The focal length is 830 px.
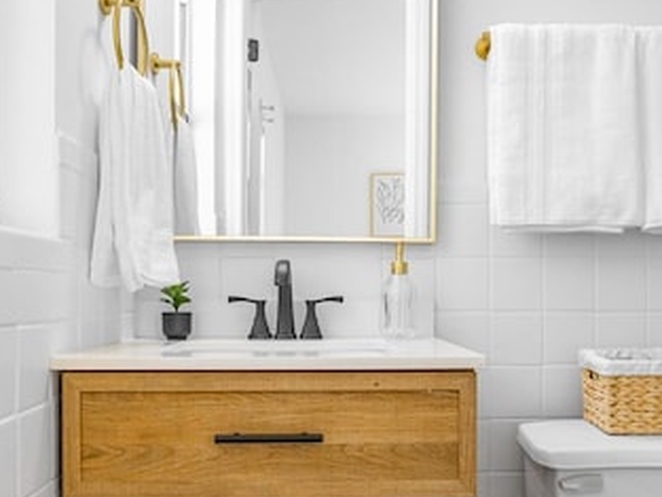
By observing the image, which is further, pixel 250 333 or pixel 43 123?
pixel 250 333

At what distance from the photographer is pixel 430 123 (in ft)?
5.78

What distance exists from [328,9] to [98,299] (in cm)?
77

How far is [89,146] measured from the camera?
1.49 meters

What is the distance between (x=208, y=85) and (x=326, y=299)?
1.68 ft

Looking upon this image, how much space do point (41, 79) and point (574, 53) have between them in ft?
3.45

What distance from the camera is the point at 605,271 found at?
70.4 inches

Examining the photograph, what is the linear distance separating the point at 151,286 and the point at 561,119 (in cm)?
90

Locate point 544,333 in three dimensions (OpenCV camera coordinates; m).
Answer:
(0.46, 0.18, 1.78)

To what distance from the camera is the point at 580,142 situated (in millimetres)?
1716

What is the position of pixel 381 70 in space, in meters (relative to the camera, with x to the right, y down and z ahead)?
(0.11, -0.37, 1.76)

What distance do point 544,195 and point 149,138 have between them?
80 centimetres

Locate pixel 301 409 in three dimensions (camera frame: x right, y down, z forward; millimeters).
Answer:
(-44, 242, 1225)

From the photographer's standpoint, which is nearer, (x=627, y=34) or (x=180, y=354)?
(x=180, y=354)

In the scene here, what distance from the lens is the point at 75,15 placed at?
140 centimetres

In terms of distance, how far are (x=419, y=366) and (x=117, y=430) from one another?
0.46 m

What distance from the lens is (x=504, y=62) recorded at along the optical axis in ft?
5.64

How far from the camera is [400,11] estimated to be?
5.80 feet

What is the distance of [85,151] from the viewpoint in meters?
1.46

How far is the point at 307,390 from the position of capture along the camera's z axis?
1.22 meters

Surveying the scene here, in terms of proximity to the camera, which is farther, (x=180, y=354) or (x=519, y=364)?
(x=519, y=364)
